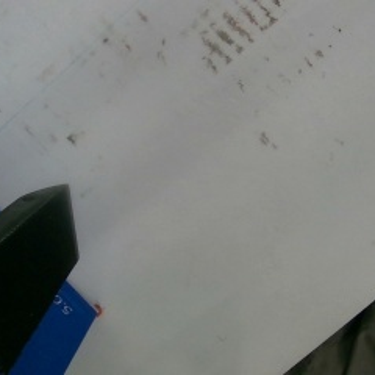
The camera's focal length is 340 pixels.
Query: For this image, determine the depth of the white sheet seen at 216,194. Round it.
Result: 26 cm
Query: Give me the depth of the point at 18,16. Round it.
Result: 25 cm
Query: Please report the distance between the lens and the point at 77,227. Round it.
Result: 26 cm
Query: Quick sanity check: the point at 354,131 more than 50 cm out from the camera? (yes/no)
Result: no
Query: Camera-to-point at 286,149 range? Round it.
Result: 26 cm
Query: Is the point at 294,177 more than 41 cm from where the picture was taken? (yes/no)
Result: no
